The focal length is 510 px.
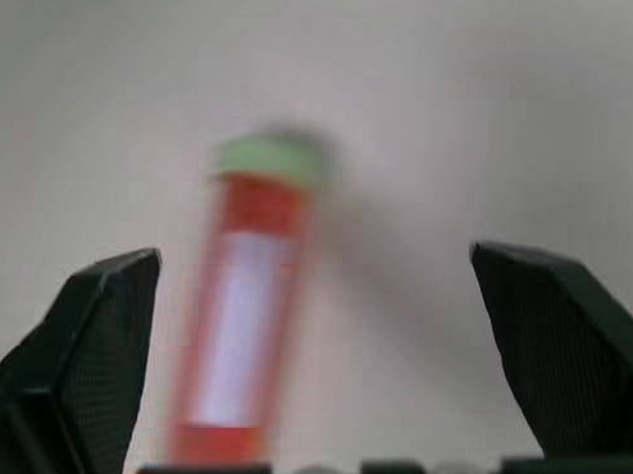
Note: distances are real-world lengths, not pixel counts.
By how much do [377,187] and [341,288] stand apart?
3.6 cm

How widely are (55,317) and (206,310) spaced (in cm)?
8.6

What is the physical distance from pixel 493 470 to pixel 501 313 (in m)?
0.044

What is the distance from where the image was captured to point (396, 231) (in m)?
0.164

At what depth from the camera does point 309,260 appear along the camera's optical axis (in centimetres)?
16.6

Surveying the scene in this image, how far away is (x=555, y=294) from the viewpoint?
76mm

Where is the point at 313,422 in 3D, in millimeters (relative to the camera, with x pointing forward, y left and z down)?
(152, 1, 56)

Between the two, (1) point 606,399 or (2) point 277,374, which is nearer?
(1) point 606,399

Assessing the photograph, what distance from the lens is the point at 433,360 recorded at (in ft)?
0.481

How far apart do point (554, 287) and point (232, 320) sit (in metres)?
0.093

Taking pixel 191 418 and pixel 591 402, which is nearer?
pixel 591 402

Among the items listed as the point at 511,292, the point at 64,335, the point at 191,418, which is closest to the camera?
the point at 64,335

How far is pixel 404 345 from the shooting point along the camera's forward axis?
0.499 ft

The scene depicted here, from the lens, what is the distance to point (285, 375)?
0.157 metres

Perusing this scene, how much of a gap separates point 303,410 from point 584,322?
0.101 metres

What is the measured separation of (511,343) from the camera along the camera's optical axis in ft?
0.297

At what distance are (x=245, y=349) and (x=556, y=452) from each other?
0.090 metres

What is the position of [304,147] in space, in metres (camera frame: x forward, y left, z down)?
(0.177, 0.004, -0.031)

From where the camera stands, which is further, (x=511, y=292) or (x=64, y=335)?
(x=511, y=292)

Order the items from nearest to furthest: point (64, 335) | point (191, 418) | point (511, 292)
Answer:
point (64, 335) < point (511, 292) < point (191, 418)

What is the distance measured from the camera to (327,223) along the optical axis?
6.65 inches

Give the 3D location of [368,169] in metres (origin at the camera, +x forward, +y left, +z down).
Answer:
(0.172, -0.017, -0.022)

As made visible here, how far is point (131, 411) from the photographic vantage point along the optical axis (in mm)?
79
